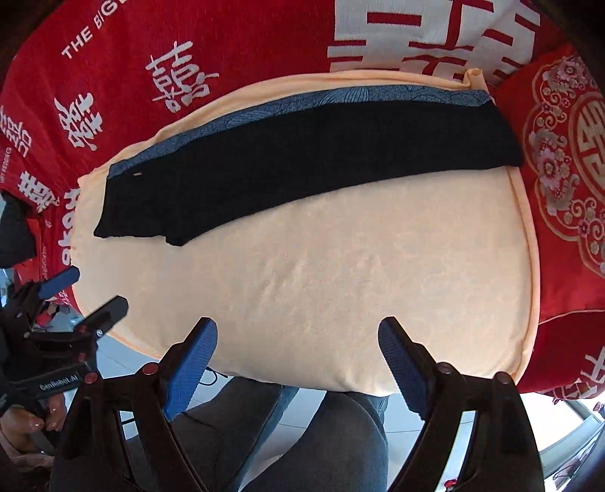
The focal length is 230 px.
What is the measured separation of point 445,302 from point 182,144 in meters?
0.464

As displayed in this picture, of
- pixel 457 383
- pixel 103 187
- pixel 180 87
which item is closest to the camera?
pixel 457 383

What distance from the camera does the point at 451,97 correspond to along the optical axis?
0.219 m

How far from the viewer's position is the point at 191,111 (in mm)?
342

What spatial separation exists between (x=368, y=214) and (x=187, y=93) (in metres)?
0.366

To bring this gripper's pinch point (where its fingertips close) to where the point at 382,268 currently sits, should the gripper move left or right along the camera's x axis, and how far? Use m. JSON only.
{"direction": "right", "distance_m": 0.096}

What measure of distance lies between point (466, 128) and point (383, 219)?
0.165 m

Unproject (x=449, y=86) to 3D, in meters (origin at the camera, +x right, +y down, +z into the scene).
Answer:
(0.224, -0.253, 0.219)

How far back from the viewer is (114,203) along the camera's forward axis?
0.370 meters

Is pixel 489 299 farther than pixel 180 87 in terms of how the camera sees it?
No

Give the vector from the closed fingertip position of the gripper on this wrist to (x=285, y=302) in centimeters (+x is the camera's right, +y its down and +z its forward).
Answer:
(-1.6, 2.0, 15.5)

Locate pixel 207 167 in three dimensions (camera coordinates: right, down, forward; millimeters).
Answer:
(-128, -128, 297)

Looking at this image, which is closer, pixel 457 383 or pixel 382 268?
pixel 457 383

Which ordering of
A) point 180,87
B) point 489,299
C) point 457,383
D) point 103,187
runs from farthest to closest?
point 103,187
point 180,87
point 489,299
point 457,383

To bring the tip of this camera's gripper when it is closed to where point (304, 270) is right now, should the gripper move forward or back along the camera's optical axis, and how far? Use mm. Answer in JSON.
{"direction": "forward", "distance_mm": 152}

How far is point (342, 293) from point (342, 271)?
0.026 m

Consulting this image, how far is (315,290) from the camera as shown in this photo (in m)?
0.276

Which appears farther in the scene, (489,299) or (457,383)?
(489,299)

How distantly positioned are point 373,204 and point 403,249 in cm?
6.4

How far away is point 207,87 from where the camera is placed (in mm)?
292

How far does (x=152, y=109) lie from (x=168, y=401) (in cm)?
50.6

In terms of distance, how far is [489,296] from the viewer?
8.64 inches

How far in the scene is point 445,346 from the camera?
9.12 inches

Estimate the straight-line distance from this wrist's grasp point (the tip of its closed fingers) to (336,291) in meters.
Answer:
0.149

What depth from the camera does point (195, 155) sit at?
0.310 metres

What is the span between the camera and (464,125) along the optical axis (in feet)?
0.641

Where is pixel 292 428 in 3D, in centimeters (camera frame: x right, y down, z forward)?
(-2.1, 67.8, 74.2)
